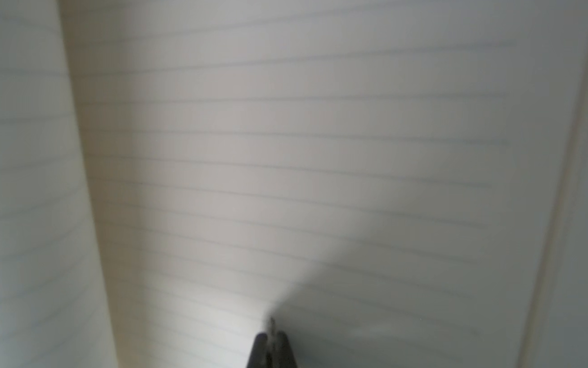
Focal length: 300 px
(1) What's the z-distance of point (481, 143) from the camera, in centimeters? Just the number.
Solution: 6.2
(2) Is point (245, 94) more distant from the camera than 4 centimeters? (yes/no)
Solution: yes
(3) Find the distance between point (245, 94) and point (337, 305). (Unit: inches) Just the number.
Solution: 2.3
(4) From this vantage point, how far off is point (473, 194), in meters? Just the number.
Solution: 0.066
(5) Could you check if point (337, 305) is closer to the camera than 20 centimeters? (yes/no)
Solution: yes
